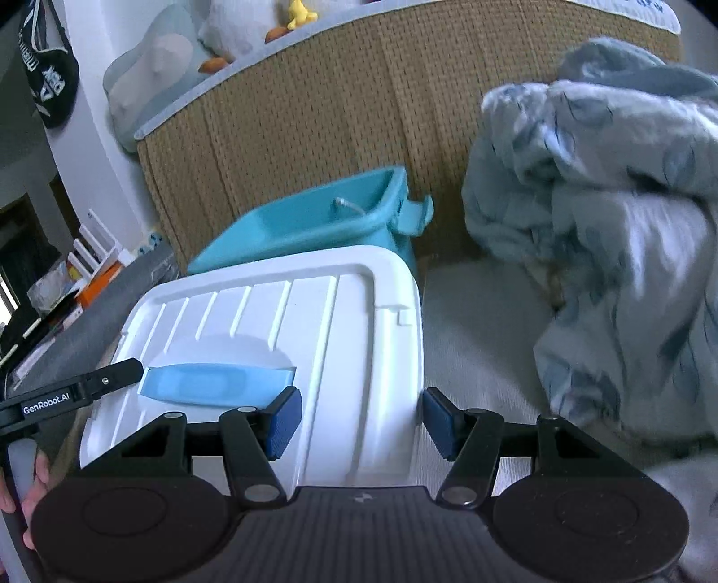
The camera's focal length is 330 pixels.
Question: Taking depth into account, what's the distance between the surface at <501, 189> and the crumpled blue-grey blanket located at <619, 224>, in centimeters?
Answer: 20.6 cm

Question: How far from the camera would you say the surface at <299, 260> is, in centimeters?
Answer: 20.8 cm

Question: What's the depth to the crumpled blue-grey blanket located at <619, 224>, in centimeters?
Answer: 16.2 cm

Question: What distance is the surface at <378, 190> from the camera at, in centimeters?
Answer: 41.5 cm

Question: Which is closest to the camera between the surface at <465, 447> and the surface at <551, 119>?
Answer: The surface at <465, 447>

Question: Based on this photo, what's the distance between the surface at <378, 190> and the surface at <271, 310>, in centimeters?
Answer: 28.5 cm

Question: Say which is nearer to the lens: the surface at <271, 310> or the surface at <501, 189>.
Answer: The surface at <271, 310>

